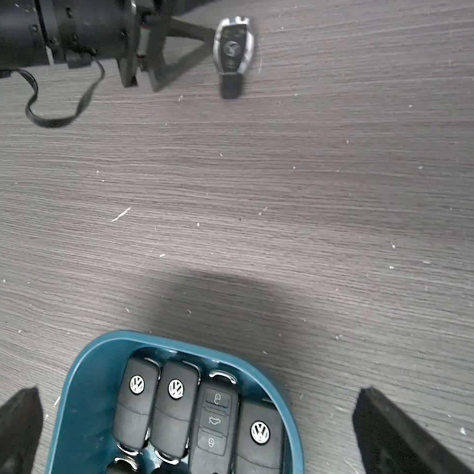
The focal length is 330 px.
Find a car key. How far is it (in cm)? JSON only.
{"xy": [258, 457], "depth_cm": 22.0}
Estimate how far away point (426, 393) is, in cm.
21.3
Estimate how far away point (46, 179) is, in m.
0.384
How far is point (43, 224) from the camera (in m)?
0.371
